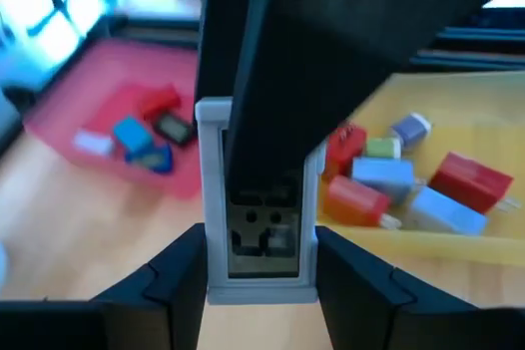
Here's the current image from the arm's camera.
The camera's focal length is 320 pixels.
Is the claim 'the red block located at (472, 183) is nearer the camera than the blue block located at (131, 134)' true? Yes.
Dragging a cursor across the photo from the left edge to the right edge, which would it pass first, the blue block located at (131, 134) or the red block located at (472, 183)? The blue block.
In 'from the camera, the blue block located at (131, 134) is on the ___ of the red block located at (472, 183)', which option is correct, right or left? Left.
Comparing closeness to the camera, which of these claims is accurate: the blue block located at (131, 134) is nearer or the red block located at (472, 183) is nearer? The red block is nearer.
